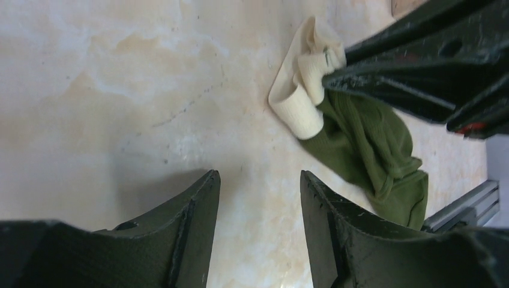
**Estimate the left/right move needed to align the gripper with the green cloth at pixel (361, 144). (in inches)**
right 3.1

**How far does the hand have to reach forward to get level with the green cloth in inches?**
1.8

